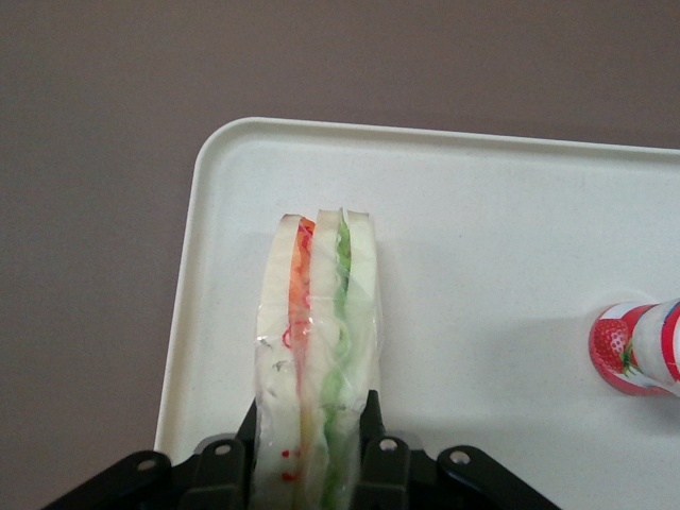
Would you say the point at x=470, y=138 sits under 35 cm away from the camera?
yep
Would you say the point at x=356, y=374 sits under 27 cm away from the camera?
yep
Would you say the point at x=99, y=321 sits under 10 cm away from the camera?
nope
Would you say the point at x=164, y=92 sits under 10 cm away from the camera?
nope
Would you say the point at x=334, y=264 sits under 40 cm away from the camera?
yep
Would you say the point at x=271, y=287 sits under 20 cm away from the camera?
yep
